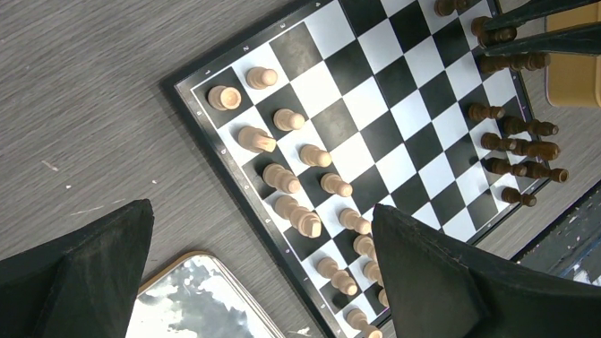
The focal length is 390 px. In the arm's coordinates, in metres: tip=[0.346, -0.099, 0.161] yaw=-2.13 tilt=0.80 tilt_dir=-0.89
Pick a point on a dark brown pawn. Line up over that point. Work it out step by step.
Dark brown pawn: pixel (511, 196)
Going straight down, the gripper lands at: (200, 163)
Offset right in the picture ~ 0.293 m
Offset up in the picture ~ -0.043 m
Picture right, in the arm's axes = (cos(yaw), sin(yaw)) = (cos(-2.13), sin(-2.13)) = (-0.531, -0.848)
Picture up, in the arm's axes = (-sin(yaw), cos(yaw)) = (0.848, -0.531)
Move = offset right * picture right + offset up * picture up = 0.293 * (-0.531, -0.848) + (-0.043) * (0.848, -0.531) = (-0.192, -0.226) m
Goal = tip + move = (0.346, -0.099) + (-0.192, -0.226) = (0.154, -0.325) m
Distance to move = sqrt((-0.192)**2 + (-0.226)**2) = 0.297 m
Lined up before the move (within 0.02 m)? 0.297 >= 0.02, so no
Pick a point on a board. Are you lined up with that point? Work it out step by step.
Board: pixel (372, 58)
Going straight down, the gripper lands at: (200, 163)
Offset right in the picture ~ 0.133 m
Offset up in the picture ~ 0.078 m
Picture right, in the arm's axes = (cos(yaw), sin(yaw)) = (cos(-2.13), sin(-2.13)) = (-0.531, -0.848)
Picture up, in the arm's axes = (-sin(yaw), cos(yaw)) = (0.848, -0.531)
Move = offset right * picture right + offset up * picture up = 0.133 * (-0.531, -0.848) + 0.078 * (0.848, -0.531) = (-0.004, -0.154) m
Goal = tip + move = (0.346, -0.099) + (-0.004, -0.154) = (0.342, -0.253) m
Distance to move = sqrt((-0.004)**2 + (-0.154)**2) = 0.154 m
Lined up (within 0.02 m)? 0.154 >= 0.02, so no
